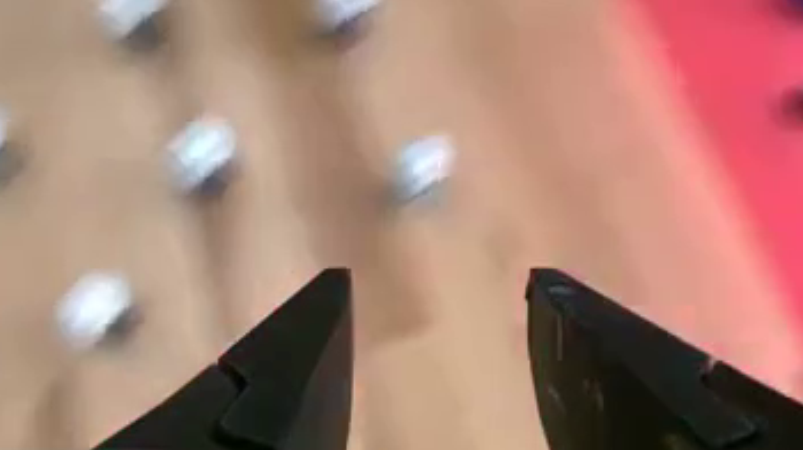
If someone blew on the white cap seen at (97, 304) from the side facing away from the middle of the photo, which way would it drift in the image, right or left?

right

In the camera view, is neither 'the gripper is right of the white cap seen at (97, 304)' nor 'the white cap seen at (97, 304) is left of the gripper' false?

yes

